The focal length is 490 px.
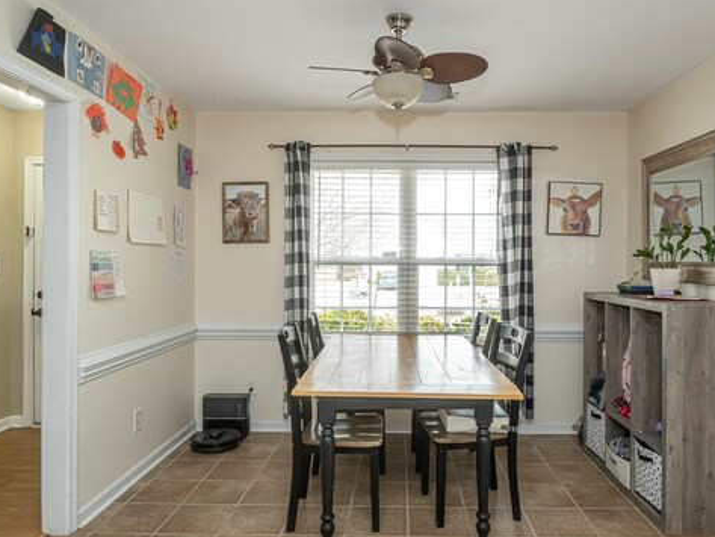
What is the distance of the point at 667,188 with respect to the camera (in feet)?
9.90

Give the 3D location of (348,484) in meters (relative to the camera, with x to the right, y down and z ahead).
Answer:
(-0.05, 1.25, 2.80)

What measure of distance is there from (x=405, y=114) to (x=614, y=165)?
1.63 metres

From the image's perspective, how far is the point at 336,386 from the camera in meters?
2.06

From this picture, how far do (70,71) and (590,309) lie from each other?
3.32 m

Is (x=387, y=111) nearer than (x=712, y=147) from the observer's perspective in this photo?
No

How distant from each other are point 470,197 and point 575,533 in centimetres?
236

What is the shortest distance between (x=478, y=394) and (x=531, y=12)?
1.75 meters

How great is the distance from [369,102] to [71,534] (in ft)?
10.1

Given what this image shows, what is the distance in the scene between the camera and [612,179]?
360 centimetres

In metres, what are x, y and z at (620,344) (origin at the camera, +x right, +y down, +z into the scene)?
(1.67, 0.48, 2.98)

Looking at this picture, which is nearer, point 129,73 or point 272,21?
point 272,21

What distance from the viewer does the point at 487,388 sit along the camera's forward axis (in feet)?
6.62

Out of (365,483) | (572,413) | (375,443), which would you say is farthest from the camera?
(572,413)

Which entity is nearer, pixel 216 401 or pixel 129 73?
pixel 129 73

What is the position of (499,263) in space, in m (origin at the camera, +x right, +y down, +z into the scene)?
(1.08, -0.03, 3.62)

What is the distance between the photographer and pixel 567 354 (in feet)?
11.8

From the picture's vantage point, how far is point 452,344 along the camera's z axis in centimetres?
306

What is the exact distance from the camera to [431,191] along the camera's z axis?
147 inches

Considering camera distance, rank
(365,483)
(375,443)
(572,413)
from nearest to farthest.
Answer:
(375,443)
(365,483)
(572,413)

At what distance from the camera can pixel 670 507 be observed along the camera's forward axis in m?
2.19

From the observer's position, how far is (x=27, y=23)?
220 centimetres

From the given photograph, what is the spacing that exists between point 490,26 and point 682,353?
6.01ft
